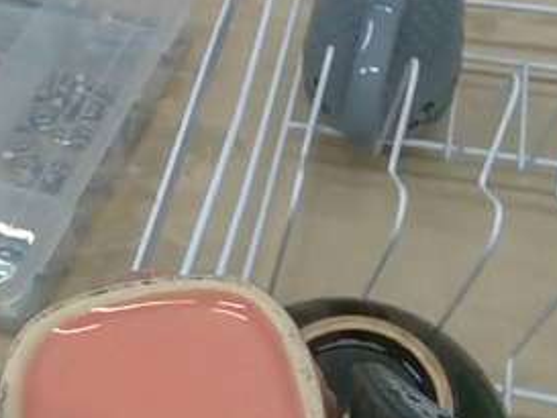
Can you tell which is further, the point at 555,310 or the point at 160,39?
the point at 160,39

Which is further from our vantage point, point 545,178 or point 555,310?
point 545,178

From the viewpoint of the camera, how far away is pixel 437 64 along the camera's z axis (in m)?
0.367

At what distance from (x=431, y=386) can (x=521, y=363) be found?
11.0cm

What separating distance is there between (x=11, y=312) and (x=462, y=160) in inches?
8.42

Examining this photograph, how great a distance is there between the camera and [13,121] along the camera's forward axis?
0.410 metres

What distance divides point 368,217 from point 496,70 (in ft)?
0.376

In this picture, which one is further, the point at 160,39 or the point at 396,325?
the point at 160,39

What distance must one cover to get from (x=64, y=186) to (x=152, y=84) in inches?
3.22

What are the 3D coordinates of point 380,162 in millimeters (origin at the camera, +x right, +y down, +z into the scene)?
(46, -22, 419)

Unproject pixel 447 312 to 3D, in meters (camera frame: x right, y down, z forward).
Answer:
(0.066, 0.041, 0.363)

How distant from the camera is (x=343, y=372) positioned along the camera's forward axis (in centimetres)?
25.8

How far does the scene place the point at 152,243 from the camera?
38.7cm

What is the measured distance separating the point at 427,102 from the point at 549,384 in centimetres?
12.1

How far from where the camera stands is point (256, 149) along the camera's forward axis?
417mm

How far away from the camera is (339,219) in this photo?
39.9cm

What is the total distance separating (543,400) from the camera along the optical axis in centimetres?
34.2

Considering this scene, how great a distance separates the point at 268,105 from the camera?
437 millimetres

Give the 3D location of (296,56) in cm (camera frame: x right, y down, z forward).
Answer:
(0.9, -8.1, 46.7)

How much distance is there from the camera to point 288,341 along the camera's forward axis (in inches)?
5.57

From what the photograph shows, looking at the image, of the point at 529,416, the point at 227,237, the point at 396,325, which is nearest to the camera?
the point at 396,325

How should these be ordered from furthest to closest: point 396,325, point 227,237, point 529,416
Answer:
point 227,237 → point 529,416 → point 396,325

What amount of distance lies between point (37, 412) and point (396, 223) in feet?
0.903
